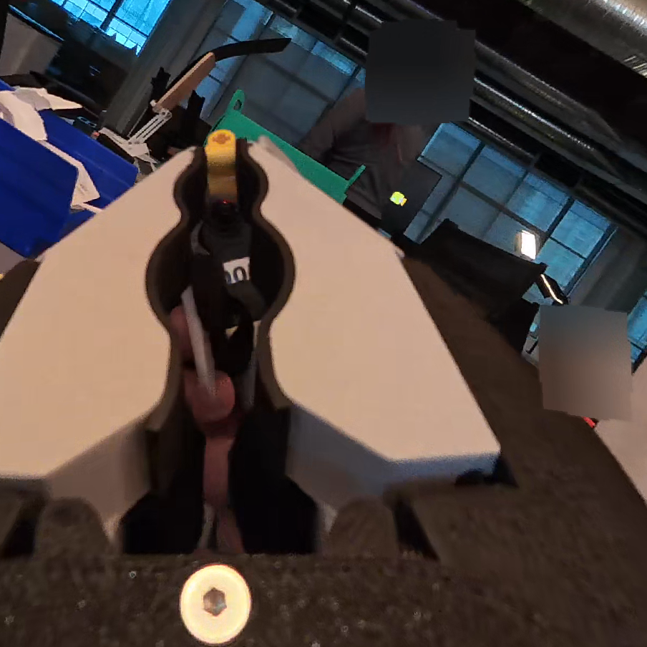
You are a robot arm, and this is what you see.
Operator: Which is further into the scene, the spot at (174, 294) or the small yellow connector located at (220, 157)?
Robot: The small yellow connector located at (220, 157)
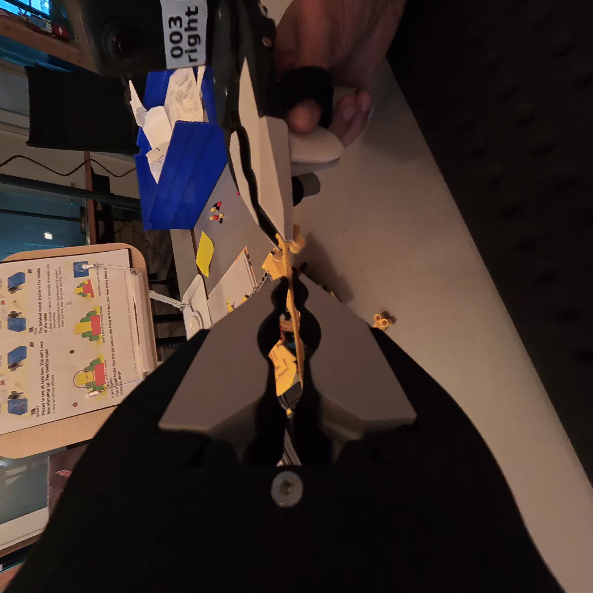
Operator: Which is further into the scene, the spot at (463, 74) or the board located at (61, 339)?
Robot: The board located at (61, 339)
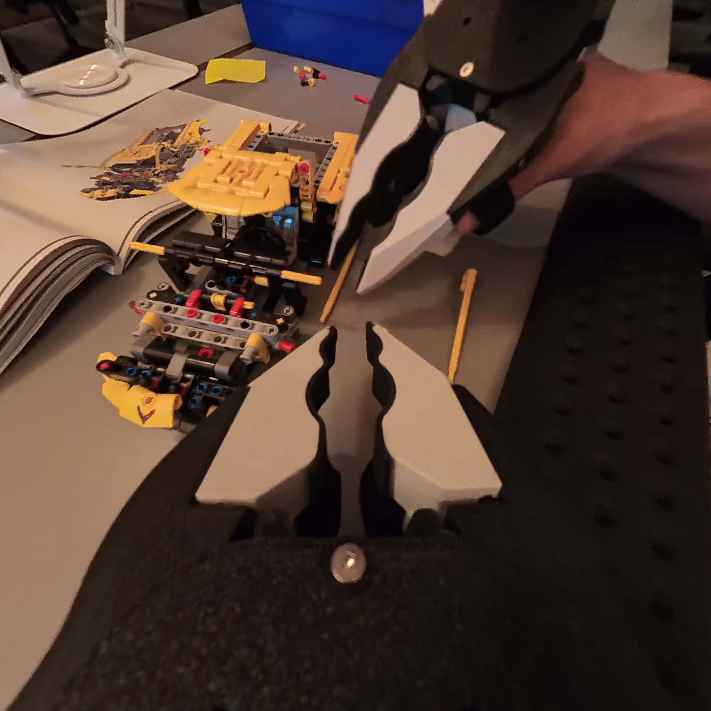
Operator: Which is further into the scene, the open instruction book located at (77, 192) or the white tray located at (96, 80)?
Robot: The white tray
